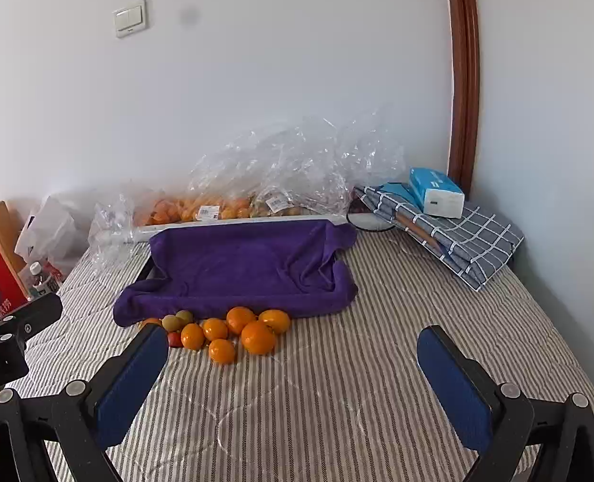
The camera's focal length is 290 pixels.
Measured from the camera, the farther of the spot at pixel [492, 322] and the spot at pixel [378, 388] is the spot at pixel [492, 322].
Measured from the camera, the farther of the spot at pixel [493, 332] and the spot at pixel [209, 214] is the spot at pixel [209, 214].
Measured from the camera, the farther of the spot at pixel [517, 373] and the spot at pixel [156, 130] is the spot at pixel [156, 130].
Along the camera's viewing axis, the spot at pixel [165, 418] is 11 inches out.
